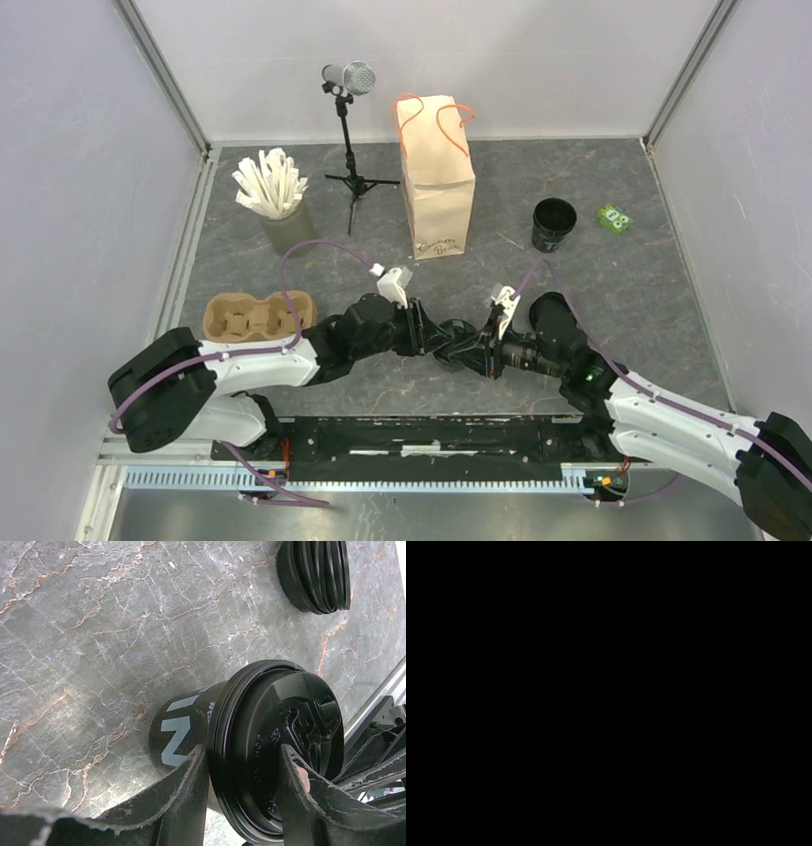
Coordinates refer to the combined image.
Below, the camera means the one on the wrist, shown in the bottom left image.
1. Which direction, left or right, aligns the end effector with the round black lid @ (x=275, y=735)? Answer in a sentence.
In the photo, the round black lid @ (x=275, y=735) is found to the right of the gripper.
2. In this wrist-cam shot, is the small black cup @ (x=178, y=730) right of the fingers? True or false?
false
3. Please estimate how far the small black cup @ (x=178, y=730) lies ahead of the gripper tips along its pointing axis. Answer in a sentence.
Ignoring sideways offset, the small black cup @ (x=178, y=730) is ahead of the fingertips along the approach axis by 2.1 cm.
